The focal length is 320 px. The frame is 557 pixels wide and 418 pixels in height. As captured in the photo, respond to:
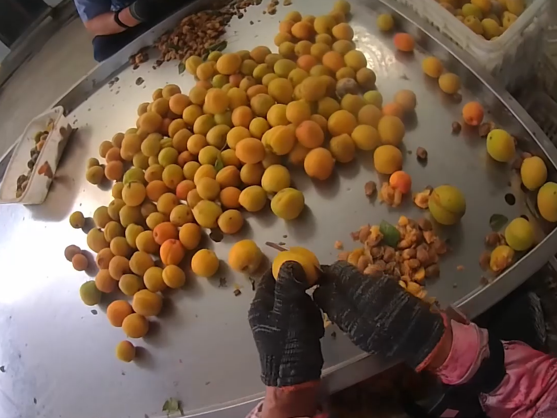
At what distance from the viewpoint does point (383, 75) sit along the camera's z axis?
528mm

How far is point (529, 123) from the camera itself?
1.144 feet

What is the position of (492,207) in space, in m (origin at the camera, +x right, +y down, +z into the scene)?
(0.318, -0.001, 0.386)

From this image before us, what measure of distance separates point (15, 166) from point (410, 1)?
3.820 ft

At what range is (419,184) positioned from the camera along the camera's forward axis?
0.447 metres

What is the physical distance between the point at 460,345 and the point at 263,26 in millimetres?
761

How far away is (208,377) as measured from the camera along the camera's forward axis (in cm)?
41.2

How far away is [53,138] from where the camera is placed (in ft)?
2.275

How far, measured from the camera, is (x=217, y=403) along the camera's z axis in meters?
0.393

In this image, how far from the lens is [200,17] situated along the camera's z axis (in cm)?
74.2

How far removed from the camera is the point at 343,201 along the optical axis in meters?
0.488

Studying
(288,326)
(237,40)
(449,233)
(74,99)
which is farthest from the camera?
(74,99)

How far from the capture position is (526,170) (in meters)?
0.357

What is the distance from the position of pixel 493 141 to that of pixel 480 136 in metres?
0.041

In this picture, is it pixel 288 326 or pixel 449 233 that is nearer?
pixel 288 326

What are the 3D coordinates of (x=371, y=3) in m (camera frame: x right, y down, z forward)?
(0.226, -0.464, 0.585)

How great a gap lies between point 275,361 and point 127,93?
78.6 centimetres

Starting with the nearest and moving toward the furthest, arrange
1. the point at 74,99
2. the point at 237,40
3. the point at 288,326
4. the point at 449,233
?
the point at 288,326, the point at 449,233, the point at 237,40, the point at 74,99

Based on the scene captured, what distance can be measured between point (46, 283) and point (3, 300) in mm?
269

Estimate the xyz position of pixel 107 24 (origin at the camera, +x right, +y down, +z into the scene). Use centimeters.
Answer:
(-50.5, -56.4, 72.6)

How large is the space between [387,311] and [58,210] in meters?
0.812

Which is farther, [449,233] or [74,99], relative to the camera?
[74,99]
